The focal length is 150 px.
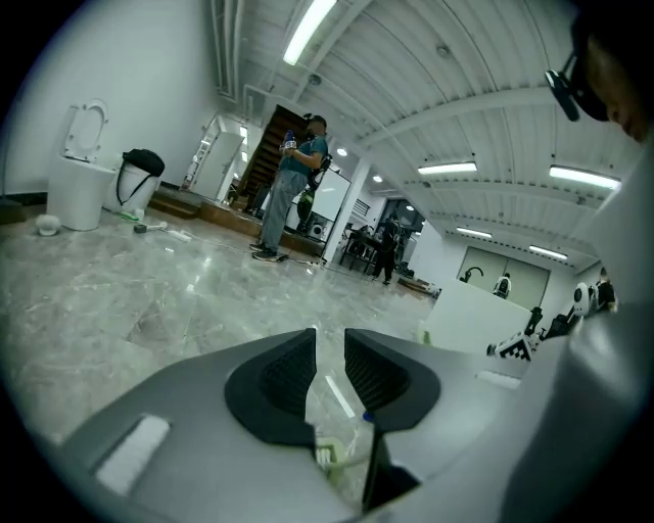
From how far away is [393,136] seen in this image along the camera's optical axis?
2.209 m

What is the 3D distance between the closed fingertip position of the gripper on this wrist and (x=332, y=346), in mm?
661

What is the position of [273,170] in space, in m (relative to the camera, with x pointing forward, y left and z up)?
(3.882, 1.549, 2.448)

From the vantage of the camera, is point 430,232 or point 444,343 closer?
point 444,343

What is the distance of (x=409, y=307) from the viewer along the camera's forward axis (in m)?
1.995

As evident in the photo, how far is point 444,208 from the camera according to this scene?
13.323 ft

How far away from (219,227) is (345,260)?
283.2 cm

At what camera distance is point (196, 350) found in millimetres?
338

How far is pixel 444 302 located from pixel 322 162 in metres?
1.781

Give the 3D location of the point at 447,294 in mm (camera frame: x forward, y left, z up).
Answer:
(1039, -953, -307)

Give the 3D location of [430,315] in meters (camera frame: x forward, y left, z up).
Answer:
(1.098, -0.852, -0.489)

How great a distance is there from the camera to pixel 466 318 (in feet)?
2.839

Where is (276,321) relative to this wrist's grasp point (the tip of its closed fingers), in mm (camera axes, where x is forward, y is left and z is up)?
(570, 254, -255)

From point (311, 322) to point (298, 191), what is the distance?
1.300m

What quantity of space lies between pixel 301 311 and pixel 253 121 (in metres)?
4.533

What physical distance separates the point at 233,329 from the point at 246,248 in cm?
134.2

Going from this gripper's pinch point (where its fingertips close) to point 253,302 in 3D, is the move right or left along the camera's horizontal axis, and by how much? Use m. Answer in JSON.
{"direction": "left", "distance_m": 0.394}

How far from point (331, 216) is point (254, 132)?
11.292ft

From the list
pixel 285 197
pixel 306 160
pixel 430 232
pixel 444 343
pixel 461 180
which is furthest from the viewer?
pixel 430 232

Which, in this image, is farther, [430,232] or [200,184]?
[430,232]

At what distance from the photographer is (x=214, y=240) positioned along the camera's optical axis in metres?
1.403

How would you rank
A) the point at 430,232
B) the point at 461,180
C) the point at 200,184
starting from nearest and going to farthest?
1. the point at 461,180
2. the point at 200,184
3. the point at 430,232

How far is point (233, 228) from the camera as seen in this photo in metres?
2.392

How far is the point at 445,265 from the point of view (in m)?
4.752

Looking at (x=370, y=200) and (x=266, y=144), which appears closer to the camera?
(x=266, y=144)

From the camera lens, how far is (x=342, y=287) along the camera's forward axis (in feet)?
5.693

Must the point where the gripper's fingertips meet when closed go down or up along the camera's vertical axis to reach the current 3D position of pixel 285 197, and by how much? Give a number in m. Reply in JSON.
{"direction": "up", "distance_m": 0.658}
